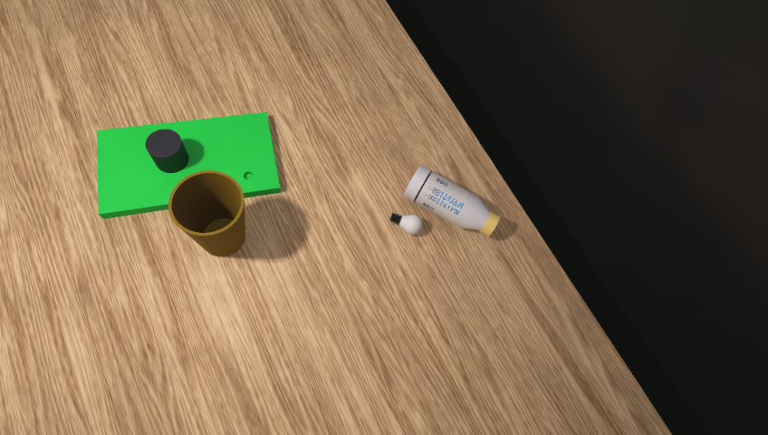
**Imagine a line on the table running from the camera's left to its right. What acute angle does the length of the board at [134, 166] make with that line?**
14 deg

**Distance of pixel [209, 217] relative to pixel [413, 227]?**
24.2 centimeters

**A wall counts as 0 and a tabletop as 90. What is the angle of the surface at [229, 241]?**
6 deg

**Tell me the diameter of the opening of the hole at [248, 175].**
1.2 centimeters

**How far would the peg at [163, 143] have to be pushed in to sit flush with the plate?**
3.6 centimeters

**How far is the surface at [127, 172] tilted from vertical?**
90 deg

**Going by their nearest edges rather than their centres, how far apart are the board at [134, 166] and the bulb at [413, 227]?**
14.0 centimeters

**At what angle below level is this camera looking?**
65 deg

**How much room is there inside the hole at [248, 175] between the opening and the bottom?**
0.5 centimeters

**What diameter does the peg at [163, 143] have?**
3.9 centimeters

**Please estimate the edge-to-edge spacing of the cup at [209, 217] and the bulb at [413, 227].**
17.1 centimeters

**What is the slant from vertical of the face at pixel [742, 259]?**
0 deg

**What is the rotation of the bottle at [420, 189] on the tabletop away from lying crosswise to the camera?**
29 deg

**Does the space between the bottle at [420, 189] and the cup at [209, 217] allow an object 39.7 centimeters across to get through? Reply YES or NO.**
NO

